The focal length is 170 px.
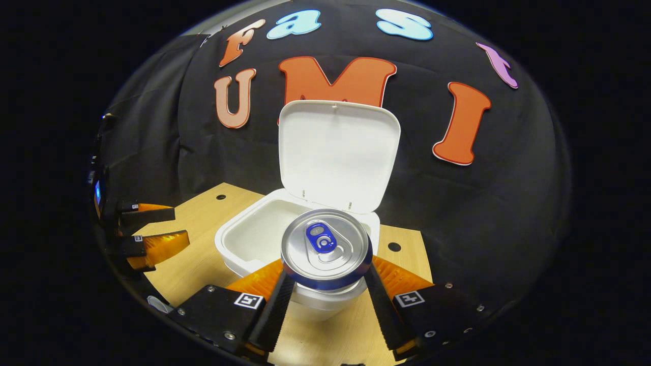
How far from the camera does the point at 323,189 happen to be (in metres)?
0.291

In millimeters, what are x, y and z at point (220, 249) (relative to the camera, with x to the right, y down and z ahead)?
(-140, 93, 168)

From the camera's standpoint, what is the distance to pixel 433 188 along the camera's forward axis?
464 mm

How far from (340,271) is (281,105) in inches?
21.30

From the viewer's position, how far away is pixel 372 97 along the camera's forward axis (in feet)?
1.180

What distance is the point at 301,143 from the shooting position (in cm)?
25.5

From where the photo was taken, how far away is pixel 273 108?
473mm

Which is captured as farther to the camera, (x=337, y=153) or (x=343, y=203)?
(x=343, y=203)

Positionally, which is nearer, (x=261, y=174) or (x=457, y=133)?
(x=457, y=133)

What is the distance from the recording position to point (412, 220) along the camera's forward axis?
57.2 centimetres

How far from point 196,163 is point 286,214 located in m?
0.780

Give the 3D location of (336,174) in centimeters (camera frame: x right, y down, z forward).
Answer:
(1.8, -2.5, 26.6)

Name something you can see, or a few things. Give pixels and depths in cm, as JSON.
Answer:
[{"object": "bin", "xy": [254, 239], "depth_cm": 25.7}, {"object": "pop can", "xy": [325, 249], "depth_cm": 10.3}, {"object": "lid", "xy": [338, 155], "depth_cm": 24.6}]

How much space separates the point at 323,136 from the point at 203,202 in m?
0.763

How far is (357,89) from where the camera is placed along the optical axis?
35.7cm

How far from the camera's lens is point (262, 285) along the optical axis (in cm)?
8.7

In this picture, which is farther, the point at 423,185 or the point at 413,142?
the point at 423,185

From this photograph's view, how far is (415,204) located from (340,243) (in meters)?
0.526
